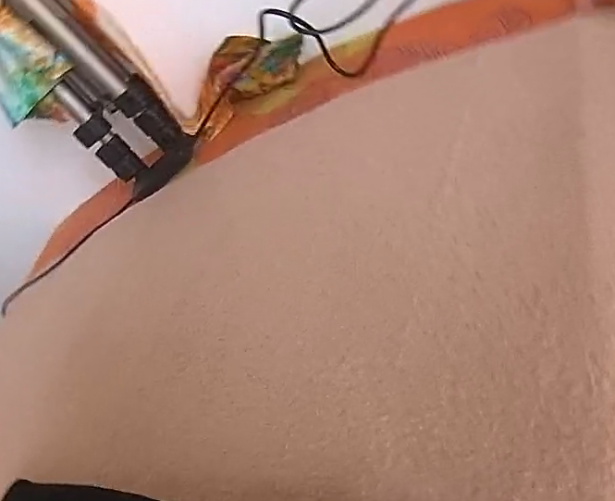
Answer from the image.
At what distance from the camera does pixel (271, 448) appear? Measure in centimetres. Answer: 18.5 cm.
So how far away from us is pixel (195, 462) in this picture? Measure in centimetres. Answer: 20.4 cm.
From where this photo was taken, how far away is pixel (510, 47)? Measure in centimetres. Answer: 26.4 cm.
Seen from the camera, which is farther off, pixel (16, 205) or pixel (485, 416)? Answer: Pixel (16, 205).
How far from pixel (195, 462) is pixel (439, 484)? Measure in centimetres. Answer: 10.2 cm.
Find the depth of pixel (344, 292). Measure in centimetres. Answer: 21.4 cm.
Is pixel (439, 484) less than 30 cm from the camera? Yes or no? Answer: Yes.
